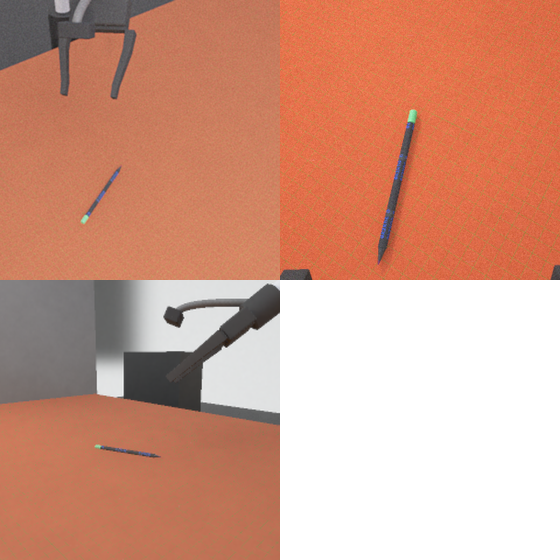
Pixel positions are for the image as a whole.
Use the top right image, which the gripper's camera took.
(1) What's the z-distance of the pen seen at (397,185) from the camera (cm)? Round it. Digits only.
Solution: 26
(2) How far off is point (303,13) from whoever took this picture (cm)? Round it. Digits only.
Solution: 38
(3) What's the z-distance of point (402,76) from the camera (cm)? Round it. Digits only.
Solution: 31
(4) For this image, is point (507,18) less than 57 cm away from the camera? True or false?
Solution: true
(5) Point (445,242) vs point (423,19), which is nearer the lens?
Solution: point (445,242)
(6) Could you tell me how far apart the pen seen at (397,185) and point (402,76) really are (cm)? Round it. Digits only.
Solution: 12
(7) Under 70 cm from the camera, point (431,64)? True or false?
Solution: true
